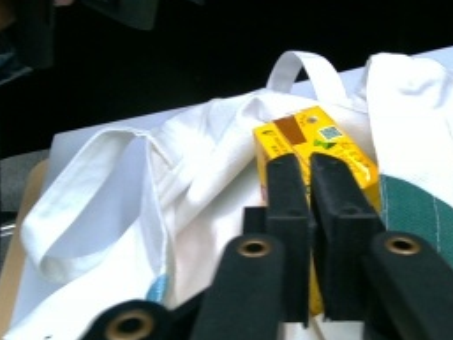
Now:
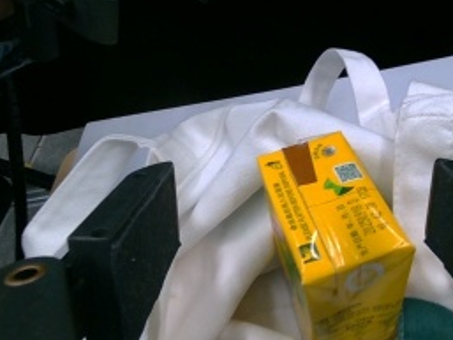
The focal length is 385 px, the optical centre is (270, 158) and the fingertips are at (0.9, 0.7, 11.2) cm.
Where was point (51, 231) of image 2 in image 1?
[52, 220]
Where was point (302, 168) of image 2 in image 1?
[293, 133]
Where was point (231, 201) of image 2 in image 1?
[224, 177]
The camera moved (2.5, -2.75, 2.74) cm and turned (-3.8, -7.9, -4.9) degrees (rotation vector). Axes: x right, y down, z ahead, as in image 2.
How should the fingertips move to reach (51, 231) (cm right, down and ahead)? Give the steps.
Same point in image 1: (52, 220)
Lens distortion: small
Corrected for the turn = (52, 220) rotated by (3.8, 7.9, 4.9) degrees = (116, 176)
Disparity in x = 116 − 51 = 65 px
Pixels from centre = 116 − 270 = -154 px
Depth = (focal length × move right − pixels from centre × move ahead) ÷ disparity = (385 × 2.5 − (-154) × 2.74) ÷ 65 = (962.5 − (-421.96)) ÷ 65 = 1384.46 ÷ 65 = 21.3 cm
Right of the camera ≈ -12.3 cm
Down from the camera ≈ 4.1 cm
Offset = (right, down, depth) − fingertips = (-12.3, 4.1, 21.3) − (0.9, 0.7, 11.2) = (-13.2, 3.4, 10.1) cm
Would the fingertips close on that exact spot? no
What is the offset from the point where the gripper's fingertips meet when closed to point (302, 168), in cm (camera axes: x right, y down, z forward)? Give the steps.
Same point in image 1: (293, 133)
Lens distortion: small
Corrected for the turn = (293, 133) rotated by (3.8, 7.9, 4.9) degrees = (351, 111)
Disparity in y = 111 − 168 = -57 px
Pixels from centre = 111 − 158 = -47 px
Depth = (focal length × move down − pixels from centre × move ahead) ÷ disparity = (385 × (-2.75) − (-47) × 2.74) ÷ (-57) = (-1058.75 − (-128.78)) ÷ (-57) = -929.97 ÷ (-57) = 16.3 cm
Right of the camera = (x − centre x) × depth ÷ focal length = (302 − 270) × 16.3 ÷ 385 = 1.4 cm
Down from the camera = (y − centre y) × depth ÷ focal length = (168 − 158) × 16.3 ÷ 385 = 0.4 cm
Offset = (right, down, depth) − fingertips = (1.4, 0.4, 16.3) − (0.9, 0.7, 11.2) = (0.5, -0.3, 5.1) cm
Would the fingertips close on that exact spot? no
